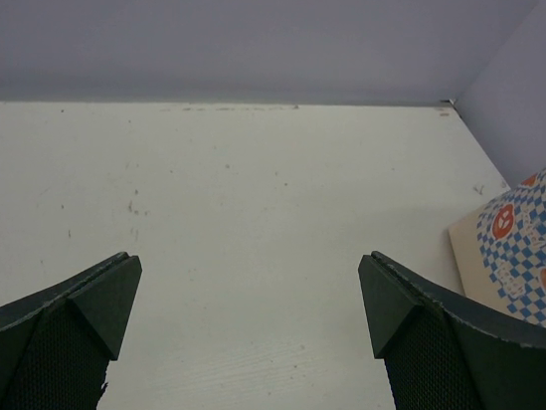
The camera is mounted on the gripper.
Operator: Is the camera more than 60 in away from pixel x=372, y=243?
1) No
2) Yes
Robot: 1
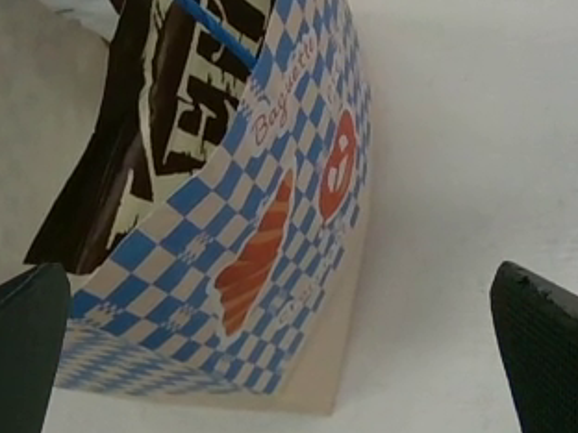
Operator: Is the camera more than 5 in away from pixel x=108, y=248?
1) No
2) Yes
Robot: 2
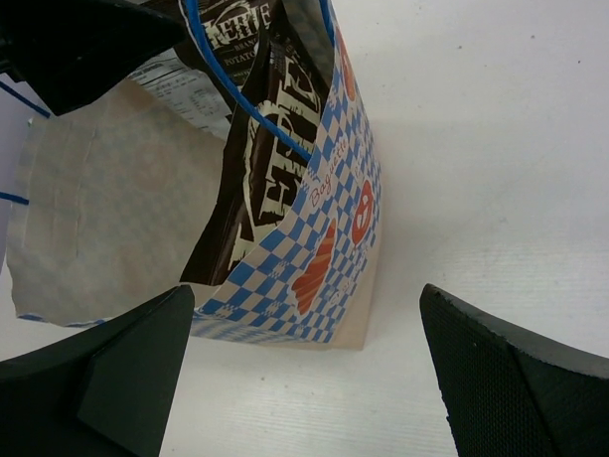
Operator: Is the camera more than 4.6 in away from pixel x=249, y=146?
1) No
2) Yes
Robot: 2
